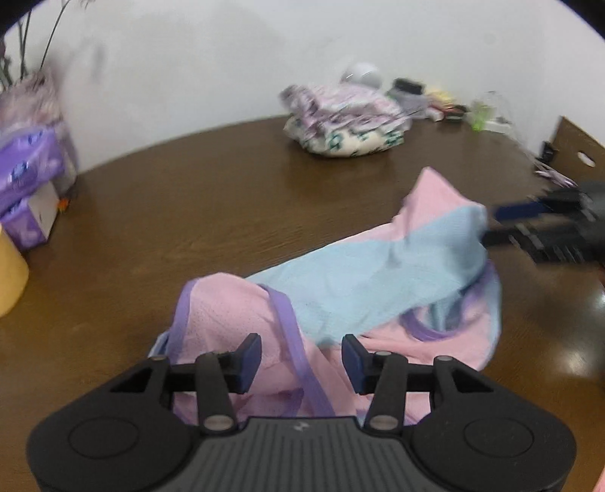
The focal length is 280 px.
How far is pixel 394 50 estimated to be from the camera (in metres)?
0.523

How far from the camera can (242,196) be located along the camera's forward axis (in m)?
0.328

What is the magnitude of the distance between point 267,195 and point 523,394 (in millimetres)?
342

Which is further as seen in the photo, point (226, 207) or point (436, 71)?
point (436, 71)

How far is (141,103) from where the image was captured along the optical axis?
397 mm

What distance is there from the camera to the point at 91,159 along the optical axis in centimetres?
41.2

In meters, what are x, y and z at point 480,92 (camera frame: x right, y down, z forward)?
(0.634, -0.652, 0.713)

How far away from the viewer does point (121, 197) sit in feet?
1.082

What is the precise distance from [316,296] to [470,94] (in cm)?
97.8

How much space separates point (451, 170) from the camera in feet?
1.379

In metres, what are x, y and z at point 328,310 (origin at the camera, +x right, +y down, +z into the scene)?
(0.018, 0.028, 0.214)

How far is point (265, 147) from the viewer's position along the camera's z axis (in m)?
0.425

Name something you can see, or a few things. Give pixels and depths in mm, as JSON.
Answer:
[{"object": "brown table", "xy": [189, 197], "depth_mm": 326}]

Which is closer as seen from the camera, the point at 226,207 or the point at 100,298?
the point at 100,298

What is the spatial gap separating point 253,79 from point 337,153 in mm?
279

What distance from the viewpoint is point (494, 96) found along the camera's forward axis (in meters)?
0.740

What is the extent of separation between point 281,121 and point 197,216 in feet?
1.095

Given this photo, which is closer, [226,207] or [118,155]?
[226,207]
